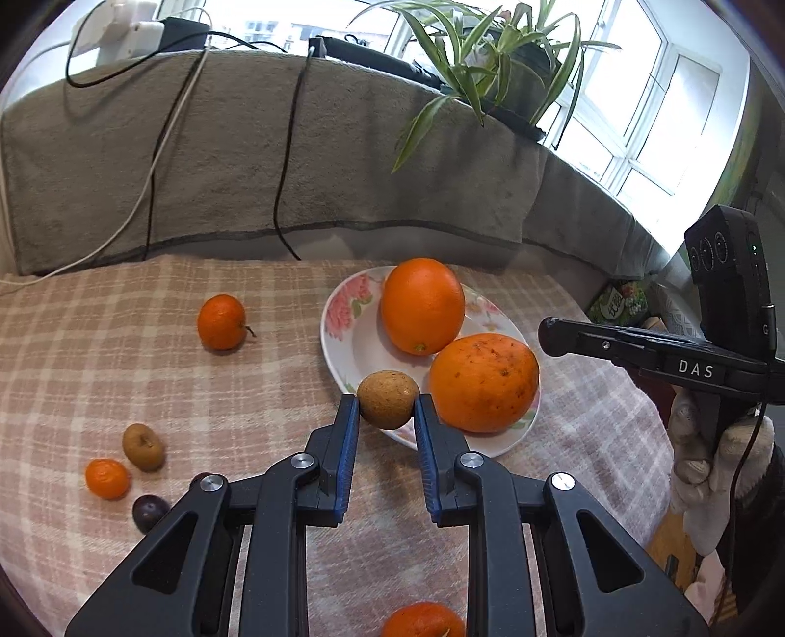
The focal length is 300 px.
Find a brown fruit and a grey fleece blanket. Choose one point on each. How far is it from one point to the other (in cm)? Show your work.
Brown fruit: pixel (385, 394), depth ≈ 11.6 cm
Grey fleece blanket: pixel (461, 166), depth ≈ 29.4 cm
Difference across the image ≈ 21.9 cm
Depth difference = 29.4 − 11.6 = 17.8 cm
Total distance = √(difference across the image² + depth difference²) = √(21.9² + 17.8²) = 28.2 cm
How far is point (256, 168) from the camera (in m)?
0.224
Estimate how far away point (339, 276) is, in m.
0.290
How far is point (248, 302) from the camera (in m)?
0.230
